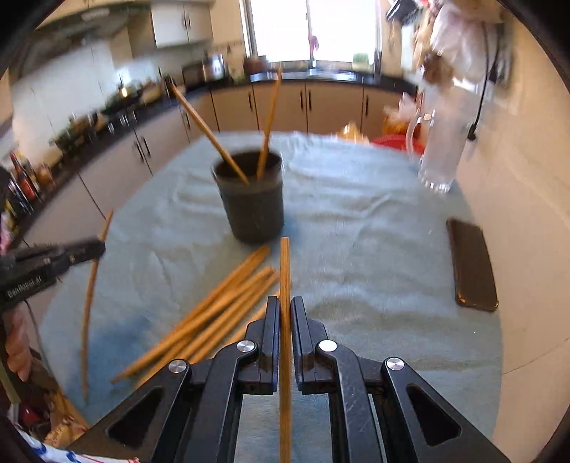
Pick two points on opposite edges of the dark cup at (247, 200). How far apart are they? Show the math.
Real size: about 12.1 cm
Endpoints: (246, 151), (249, 243)
Size in pixels = sqrt((249 - 246)^2 + (243 - 151)^2) = 92 px
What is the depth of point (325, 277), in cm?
24.9
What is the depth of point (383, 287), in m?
0.233
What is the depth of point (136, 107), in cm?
95.5
